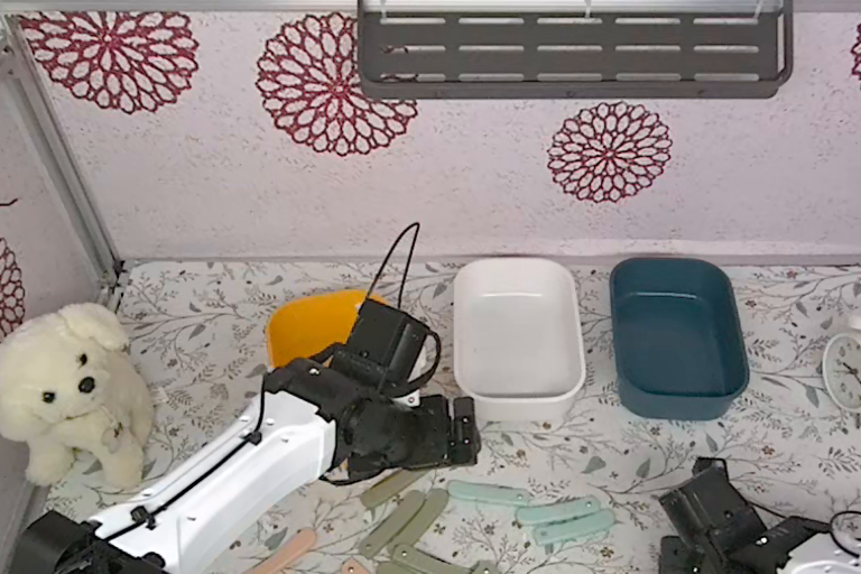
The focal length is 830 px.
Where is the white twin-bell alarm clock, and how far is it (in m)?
(859, 371), 1.033 m
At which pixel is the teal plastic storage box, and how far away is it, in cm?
(675, 318), 121.3 cm
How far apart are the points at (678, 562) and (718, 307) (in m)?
0.440
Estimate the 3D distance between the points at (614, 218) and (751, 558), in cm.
67.1
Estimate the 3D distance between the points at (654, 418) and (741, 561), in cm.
39.0
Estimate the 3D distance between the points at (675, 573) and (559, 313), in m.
0.431
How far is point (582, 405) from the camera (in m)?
1.078
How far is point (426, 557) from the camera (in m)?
0.931
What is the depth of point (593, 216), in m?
1.238
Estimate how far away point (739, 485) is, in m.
1.004
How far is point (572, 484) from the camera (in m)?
1.005
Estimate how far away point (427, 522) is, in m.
0.964
